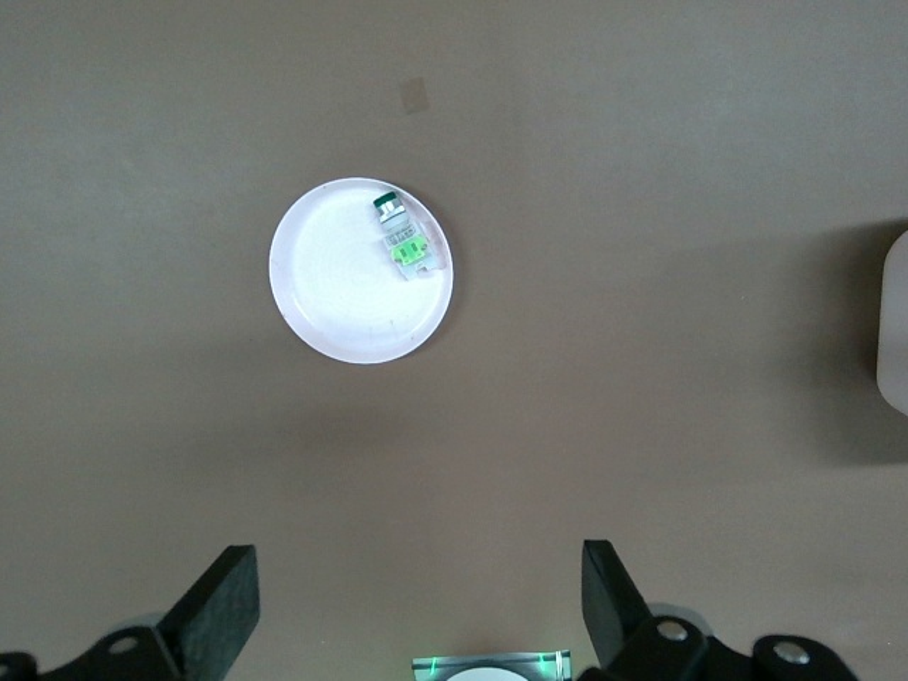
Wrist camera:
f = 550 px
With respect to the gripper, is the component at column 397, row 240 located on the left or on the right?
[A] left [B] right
[A] left
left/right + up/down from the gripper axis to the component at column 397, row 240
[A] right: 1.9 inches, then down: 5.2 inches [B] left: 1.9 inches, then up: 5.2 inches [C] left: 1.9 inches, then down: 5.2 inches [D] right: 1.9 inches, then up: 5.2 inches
[B] left: 1.9 inches, then up: 5.2 inches
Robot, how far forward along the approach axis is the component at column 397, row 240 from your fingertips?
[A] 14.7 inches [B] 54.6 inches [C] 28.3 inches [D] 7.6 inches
[A] 14.7 inches
